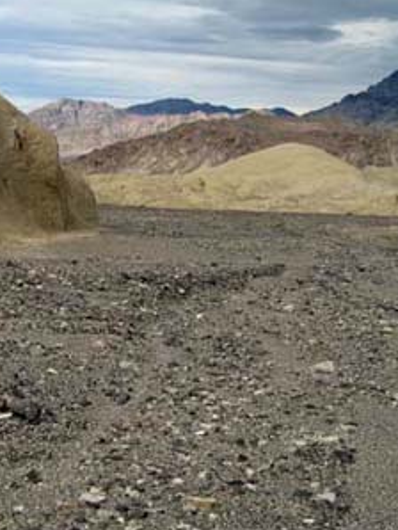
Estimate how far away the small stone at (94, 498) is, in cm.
365.8
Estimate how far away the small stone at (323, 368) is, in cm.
554.7
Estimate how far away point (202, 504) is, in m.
3.56
